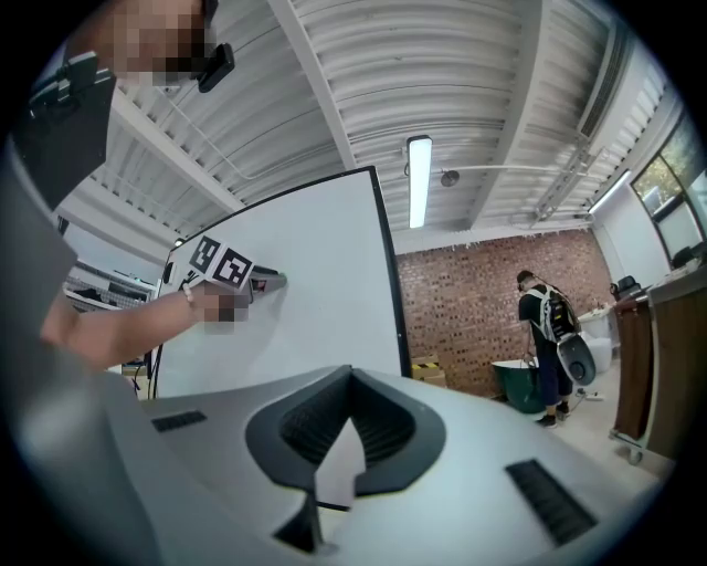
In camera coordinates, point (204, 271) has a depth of 0.195 meters.
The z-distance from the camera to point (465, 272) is 2.313 meters.
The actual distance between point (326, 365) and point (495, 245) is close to 3.237 meters.
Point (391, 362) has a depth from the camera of 0.287 meters.
